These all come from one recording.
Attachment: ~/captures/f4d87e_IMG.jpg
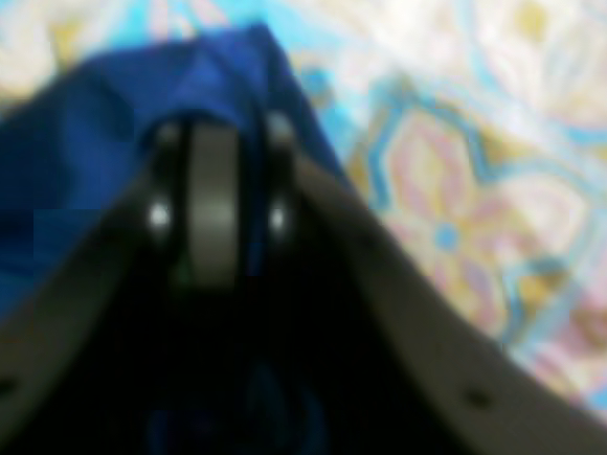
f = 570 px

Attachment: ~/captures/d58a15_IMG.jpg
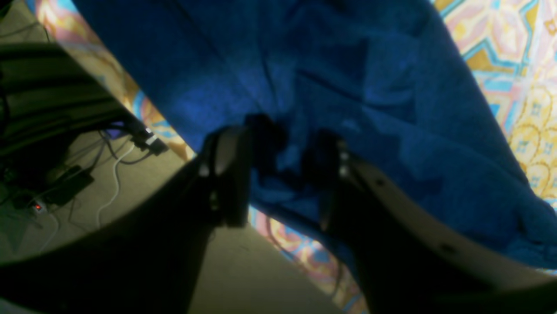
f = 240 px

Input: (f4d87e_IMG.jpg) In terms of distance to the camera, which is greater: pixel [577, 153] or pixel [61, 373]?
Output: pixel [577, 153]
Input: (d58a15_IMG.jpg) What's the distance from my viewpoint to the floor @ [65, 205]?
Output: approx. 85.0 cm
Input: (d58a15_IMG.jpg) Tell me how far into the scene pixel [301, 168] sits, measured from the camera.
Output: approx. 14.8 cm
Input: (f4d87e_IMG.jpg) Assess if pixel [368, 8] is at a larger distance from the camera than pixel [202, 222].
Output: yep
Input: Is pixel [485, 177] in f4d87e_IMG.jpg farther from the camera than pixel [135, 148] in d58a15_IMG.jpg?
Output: nope
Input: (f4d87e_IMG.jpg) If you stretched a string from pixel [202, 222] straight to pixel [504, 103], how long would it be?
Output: approx. 13.3 cm
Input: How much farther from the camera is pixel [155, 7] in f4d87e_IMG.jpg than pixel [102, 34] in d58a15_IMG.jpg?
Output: 5.5 cm
